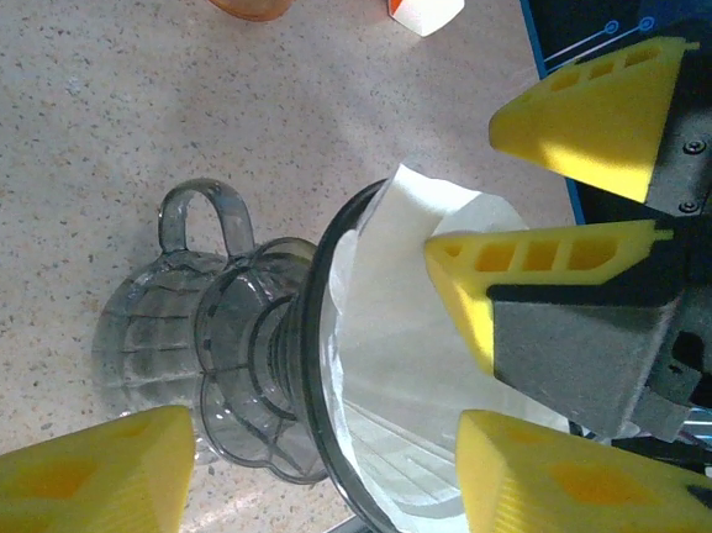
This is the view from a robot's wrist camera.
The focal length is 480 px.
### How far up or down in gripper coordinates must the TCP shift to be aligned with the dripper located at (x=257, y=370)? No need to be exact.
Move 4 cm down.

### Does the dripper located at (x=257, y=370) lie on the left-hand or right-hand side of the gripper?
Left, that's it.

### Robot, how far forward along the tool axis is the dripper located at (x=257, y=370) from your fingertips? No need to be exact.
6 cm ahead.

